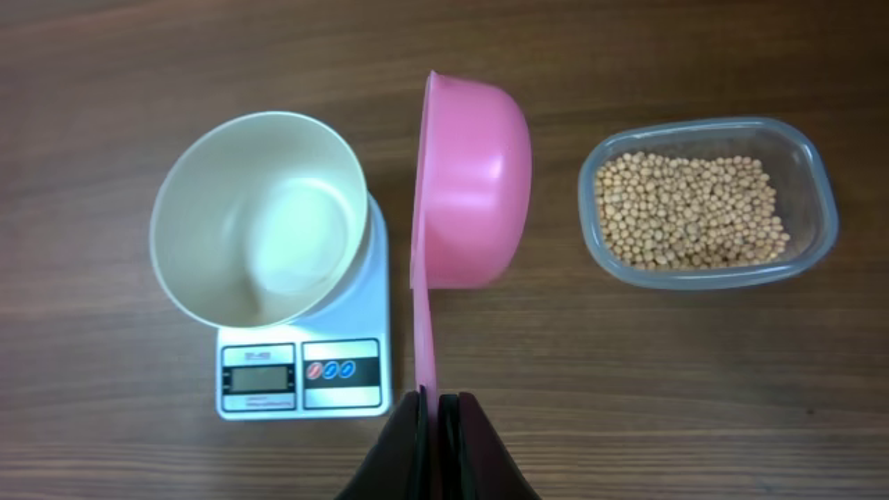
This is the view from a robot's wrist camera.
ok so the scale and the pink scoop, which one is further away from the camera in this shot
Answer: the scale
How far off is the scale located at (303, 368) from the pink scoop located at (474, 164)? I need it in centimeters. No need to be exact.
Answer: 31cm
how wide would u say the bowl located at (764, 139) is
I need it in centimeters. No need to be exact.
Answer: 16cm
